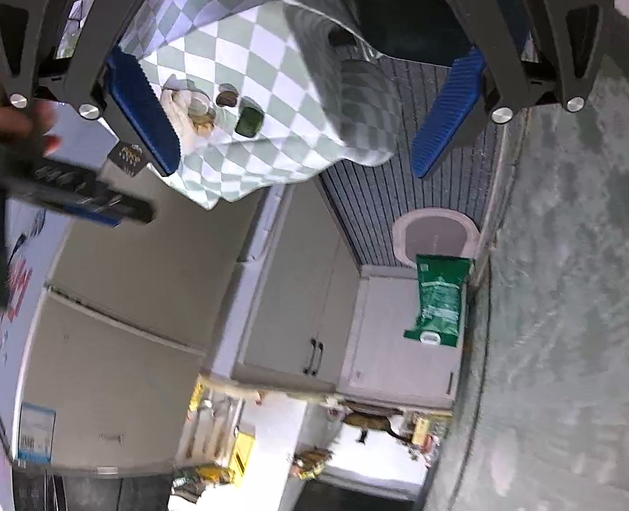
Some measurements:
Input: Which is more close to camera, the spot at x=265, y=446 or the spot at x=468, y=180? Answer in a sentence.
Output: From the camera's viewpoint, the closer of the spot at x=265, y=446 and the spot at x=468, y=180 is the spot at x=468, y=180.
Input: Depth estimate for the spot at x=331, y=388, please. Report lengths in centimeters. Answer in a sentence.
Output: From the look of it, the spot at x=331, y=388 is 130.8 cm from the camera.
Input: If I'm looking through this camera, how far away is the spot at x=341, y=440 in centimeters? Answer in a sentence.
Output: The depth of the spot at x=341, y=440 is 162.9 cm.
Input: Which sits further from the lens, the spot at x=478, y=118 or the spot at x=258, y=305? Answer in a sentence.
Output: Between the spot at x=258, y=305 and the spot at x=478, y=118, the greater distance from the camera belongs to the spot at x=258, y=305.
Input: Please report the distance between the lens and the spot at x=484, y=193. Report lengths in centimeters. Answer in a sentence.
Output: The image puts the spot at x=484, y=193 at a depth of 87.1 cm.
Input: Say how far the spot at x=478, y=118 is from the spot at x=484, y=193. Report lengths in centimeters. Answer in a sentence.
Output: As the crow flies, the spot at x=478, y=118 to the spot at x=484, y=193 is 97.3 cm.
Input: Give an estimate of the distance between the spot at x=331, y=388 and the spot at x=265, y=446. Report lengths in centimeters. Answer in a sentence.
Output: The segment joining the spot at x=331, y=388 and the spot at x=265, y=446 has a length of 50.4 cm.
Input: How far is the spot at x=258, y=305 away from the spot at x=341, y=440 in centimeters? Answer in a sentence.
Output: Measured point to point, the spot at x=258, y=305 and the spot at x=341, y=440 are 144.1 cm apart.
